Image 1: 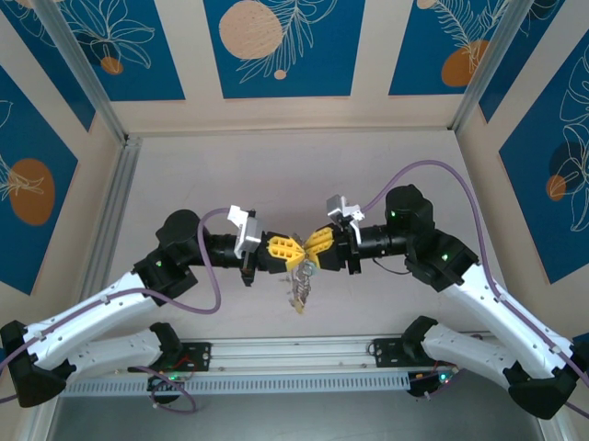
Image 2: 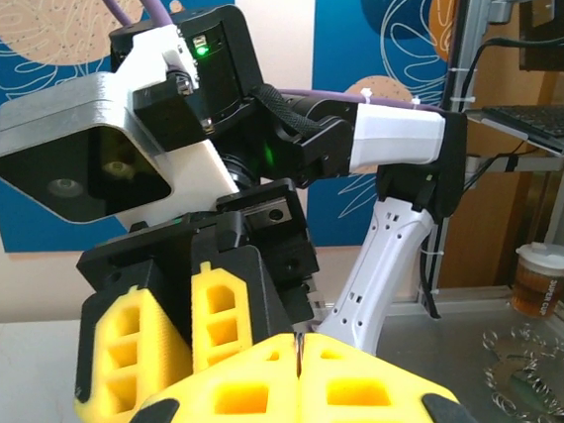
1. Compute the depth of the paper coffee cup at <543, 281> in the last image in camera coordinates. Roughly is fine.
Approx. 0.71 m
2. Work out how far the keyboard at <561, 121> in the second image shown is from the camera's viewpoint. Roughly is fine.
Approx. 0.59 m
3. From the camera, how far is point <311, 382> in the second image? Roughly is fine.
Approx. 0.07 m
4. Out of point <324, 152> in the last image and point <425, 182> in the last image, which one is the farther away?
Point <425, 182> in the last image
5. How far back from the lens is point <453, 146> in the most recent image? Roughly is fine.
Approx. 0.42 m
